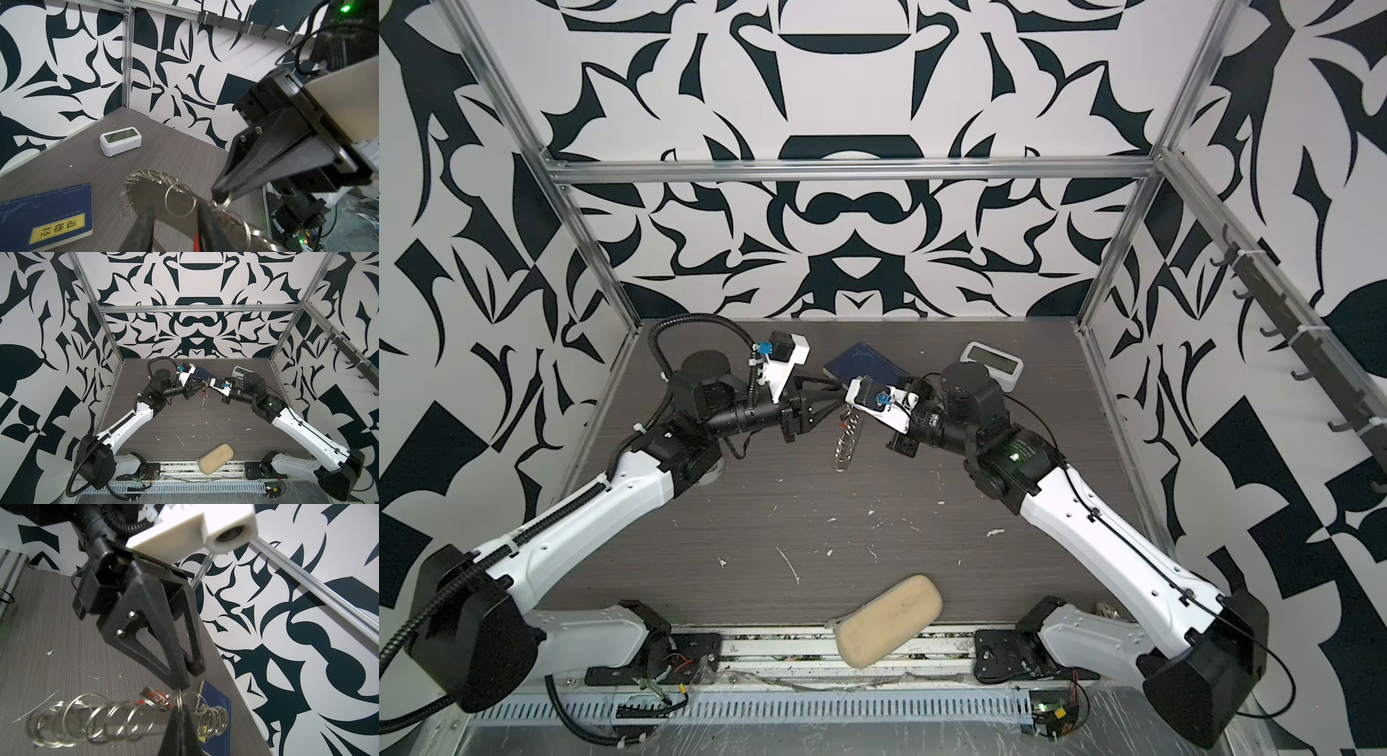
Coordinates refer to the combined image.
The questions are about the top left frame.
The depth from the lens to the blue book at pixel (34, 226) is 31 cm.
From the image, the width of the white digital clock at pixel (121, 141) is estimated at 8 cm.
